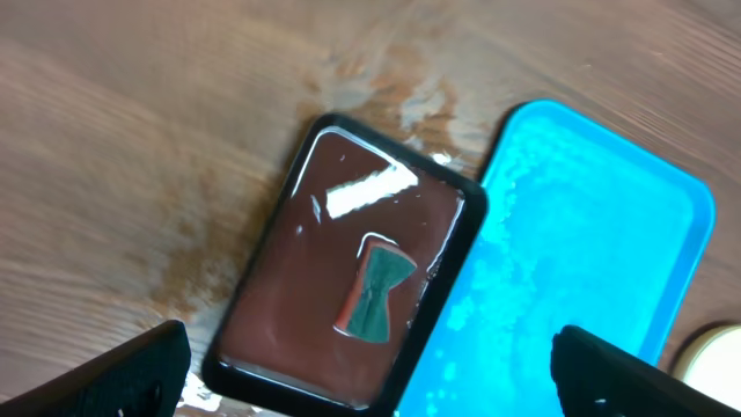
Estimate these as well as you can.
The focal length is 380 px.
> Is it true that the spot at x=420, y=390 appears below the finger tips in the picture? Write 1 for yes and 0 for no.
1
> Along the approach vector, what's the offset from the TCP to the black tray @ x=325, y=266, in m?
about 0.238 m
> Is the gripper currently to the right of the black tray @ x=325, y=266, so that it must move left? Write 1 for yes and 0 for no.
1
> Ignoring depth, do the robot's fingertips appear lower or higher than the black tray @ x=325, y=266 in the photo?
lower
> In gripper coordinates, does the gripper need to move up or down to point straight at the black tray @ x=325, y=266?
down
